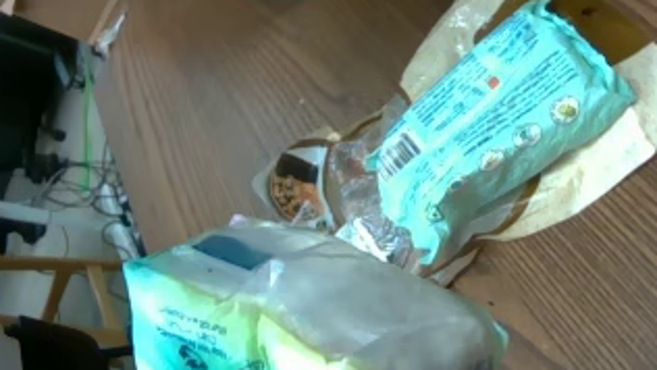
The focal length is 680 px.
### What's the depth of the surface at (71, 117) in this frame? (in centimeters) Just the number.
317.9

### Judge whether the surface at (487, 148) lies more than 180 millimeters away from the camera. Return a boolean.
True

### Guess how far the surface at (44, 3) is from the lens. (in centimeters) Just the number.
81.1

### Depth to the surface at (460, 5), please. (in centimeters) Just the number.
36.2

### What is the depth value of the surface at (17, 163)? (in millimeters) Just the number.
3208

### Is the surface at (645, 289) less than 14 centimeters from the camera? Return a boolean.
False

